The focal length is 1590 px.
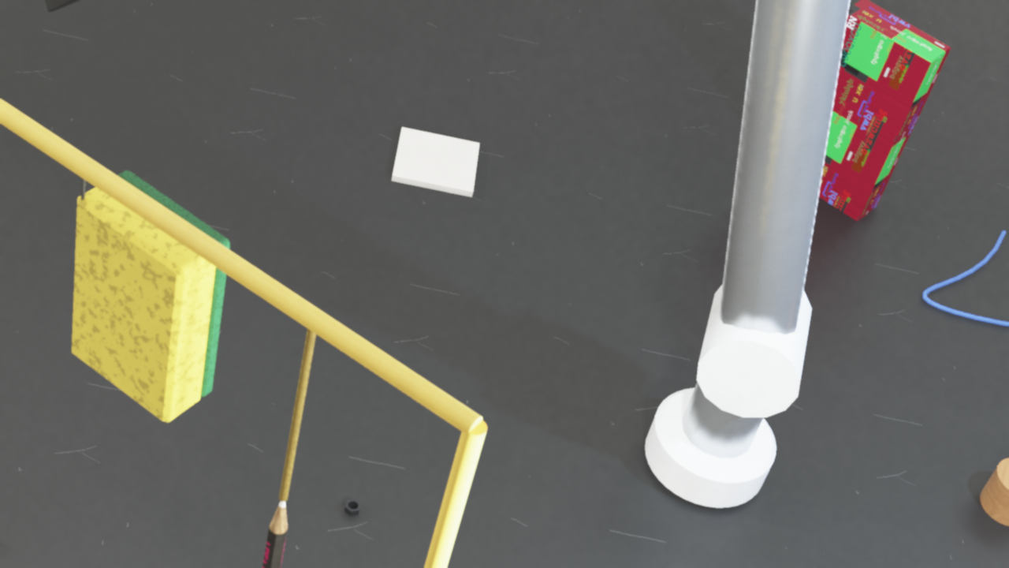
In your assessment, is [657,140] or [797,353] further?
[657,140]

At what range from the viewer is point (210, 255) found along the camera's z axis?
0.562 metres

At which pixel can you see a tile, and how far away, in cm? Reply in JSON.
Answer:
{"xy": [436, 162], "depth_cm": 132.6}

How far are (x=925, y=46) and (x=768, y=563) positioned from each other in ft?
1.532

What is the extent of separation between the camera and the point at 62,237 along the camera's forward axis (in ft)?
3.866

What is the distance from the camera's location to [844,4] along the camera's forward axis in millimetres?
881

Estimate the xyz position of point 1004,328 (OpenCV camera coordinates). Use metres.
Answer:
(0.418, 0.037, 1.327)

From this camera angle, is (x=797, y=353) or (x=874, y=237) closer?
(x=797, y=353)

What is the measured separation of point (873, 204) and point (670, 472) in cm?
41.8

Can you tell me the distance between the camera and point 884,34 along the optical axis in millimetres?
1297

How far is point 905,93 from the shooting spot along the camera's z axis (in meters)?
1.308

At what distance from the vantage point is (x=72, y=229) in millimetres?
1187

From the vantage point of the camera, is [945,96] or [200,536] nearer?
[200,536]

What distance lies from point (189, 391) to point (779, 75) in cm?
42.2

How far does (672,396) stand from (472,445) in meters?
0.622

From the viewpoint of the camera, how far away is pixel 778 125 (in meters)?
0.923

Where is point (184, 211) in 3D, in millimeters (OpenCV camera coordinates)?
(-121, -28, 601)

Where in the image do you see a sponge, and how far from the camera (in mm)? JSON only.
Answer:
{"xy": [145, 303], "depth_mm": 600}

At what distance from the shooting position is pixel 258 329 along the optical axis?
3.774 feet
